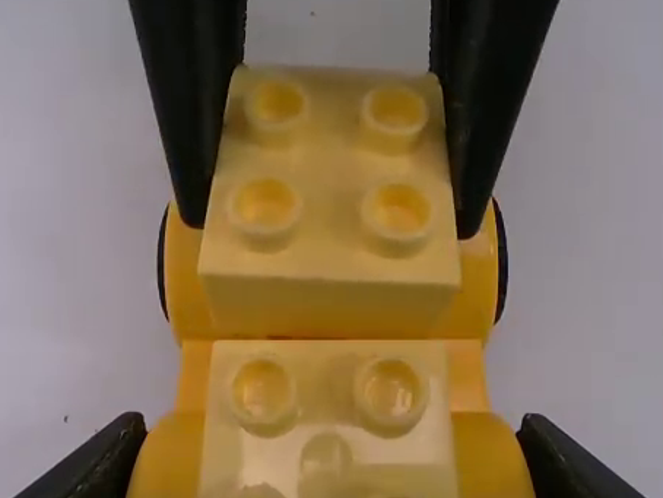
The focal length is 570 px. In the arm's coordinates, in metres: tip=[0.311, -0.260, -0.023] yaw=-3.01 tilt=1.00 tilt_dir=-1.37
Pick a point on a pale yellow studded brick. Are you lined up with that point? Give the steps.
Pale yellow studded brick: pixel (326, 418)
Going straight down, the gripper lands at: (326, 447)
Offset right in the image ≈ 0.002 m
Offset up in the image ≈ -0.001 m
Image right, in the arm's axes = (cos(yaw), sin(yaw)) = (cos(-3.01), sin(-3.01)) = (-0.991, -0.131)
Image up, in the arm's axes = (-sin(yaw), cos(yaw)) = (0.131, -0.991)
Move = offset right × image right + offset up × image up = 0.002 × (-0.991, -0.131) + (-0.001) × (0.131, -0.991) = (-0.002, 0.001) m
New position = tip + move = (0.311, -0.260) + (-0.002, 0.001) = (0.309, -0.259) m
Length of the move = √((-0.002)² + 0.001²) = 0.002 m
Lined up (within 0.02 m)? 0.002 < 0.02, so yes
